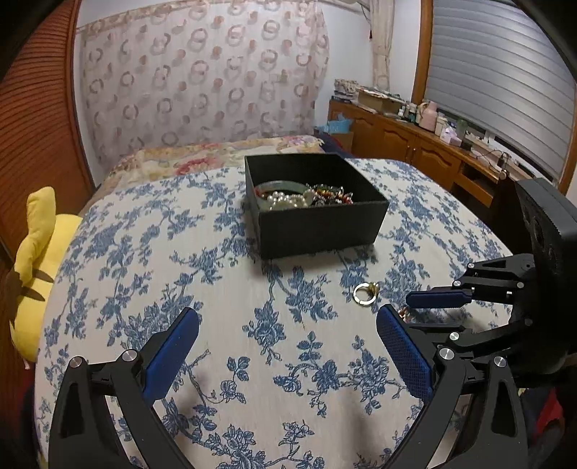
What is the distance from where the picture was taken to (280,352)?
0.480 ft

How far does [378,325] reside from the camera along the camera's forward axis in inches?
4.23

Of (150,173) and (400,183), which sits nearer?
(400,183)

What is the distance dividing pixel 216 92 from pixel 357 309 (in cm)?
207.2

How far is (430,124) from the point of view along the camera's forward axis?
1.240 meters

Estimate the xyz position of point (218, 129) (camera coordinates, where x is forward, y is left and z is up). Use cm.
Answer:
(178.3, 64.6, 107.7)

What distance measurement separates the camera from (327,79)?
1779mm

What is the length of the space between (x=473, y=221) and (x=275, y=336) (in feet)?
1.321

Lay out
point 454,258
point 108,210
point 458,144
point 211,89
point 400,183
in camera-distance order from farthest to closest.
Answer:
1. point 211,89
2. point 458,144
3. point 400,183
4. point 108,210
5. point 454,258

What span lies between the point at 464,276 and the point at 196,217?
297 millimetres

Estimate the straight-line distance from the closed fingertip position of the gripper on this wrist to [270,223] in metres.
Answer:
0.074

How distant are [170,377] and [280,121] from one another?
225.3 cm

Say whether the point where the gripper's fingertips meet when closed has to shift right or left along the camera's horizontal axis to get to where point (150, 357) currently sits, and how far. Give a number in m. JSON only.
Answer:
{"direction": "left", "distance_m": 0.052}

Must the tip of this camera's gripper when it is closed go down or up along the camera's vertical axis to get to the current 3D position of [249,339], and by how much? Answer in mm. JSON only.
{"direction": "down", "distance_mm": 35}

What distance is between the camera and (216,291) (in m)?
0.181

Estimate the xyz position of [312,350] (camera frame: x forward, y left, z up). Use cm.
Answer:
(14.9, -1.8, -7.7)

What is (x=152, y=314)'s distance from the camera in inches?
6.14

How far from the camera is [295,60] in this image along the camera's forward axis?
1.527 metres

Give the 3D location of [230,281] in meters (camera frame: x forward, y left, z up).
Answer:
(0.190, 0.050, -0.032)

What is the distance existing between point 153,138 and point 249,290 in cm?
207.6

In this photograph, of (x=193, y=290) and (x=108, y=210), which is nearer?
(x=193, y=290)

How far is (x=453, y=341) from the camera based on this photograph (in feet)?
0.350

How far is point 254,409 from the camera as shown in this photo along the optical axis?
4.49 inches

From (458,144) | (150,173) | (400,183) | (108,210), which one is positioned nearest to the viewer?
(108,210)

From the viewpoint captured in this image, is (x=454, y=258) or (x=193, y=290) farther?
(x=454, y=258)

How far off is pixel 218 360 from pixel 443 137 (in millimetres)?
1657

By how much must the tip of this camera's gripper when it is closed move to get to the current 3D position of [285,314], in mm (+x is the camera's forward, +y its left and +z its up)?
(40, 2, -20)
